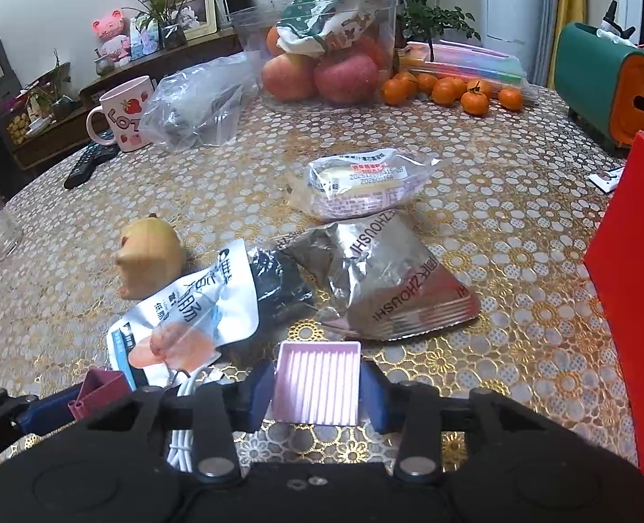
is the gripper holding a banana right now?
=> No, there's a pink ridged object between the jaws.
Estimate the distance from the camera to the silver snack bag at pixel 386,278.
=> 16.8 centimeters
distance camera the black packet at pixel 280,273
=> 19.3 centimeters
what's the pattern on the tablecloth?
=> It has a lacy pattern of flowers and circles in gold and white.
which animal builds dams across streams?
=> Beavers build dams out of branches and mud.
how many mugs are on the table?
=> Just one.
